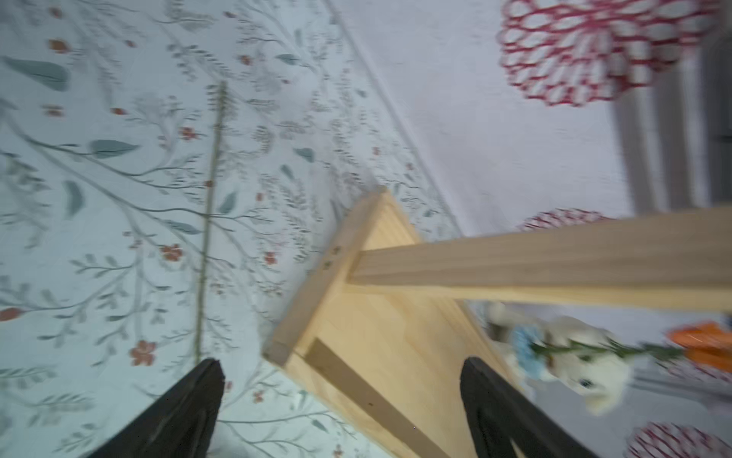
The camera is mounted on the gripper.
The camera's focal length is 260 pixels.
tool tip to the red bloom at x=141, y=353 along axis - 74 mm
the red bloom at x=141, y=353 horizontal side vs hand - left
